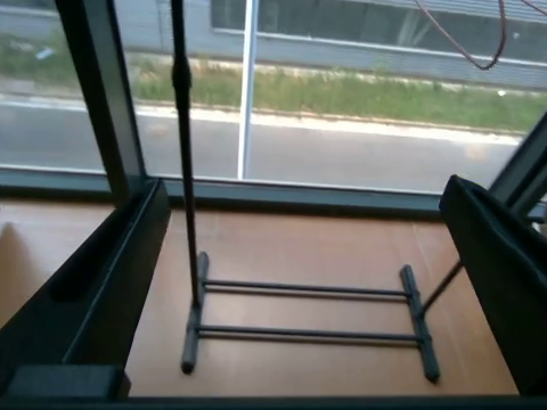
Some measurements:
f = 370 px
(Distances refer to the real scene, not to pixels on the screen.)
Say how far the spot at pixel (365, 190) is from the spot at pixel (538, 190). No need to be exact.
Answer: ~2 feet
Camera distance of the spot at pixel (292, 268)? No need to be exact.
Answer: ~4 feet
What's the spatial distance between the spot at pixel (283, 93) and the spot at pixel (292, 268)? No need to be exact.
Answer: ~2 feet
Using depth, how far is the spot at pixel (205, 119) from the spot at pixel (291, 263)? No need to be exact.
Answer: ~2 feet
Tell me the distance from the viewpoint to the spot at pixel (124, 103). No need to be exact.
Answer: ~4 feet
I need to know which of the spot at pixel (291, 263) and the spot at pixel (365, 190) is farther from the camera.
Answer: the spot at pixel (365, 190)
